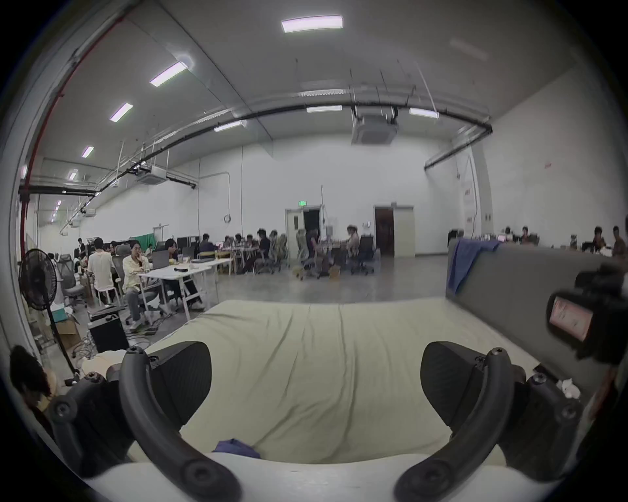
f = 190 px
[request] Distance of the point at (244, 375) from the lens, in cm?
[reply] 64.4 cm
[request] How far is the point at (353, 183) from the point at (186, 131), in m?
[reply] 6.752 m
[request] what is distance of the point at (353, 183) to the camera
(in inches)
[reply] 275.1 in
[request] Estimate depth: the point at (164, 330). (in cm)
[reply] 169.0 cm
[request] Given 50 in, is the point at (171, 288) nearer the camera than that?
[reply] No
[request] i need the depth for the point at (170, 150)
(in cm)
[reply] 599.1 cm
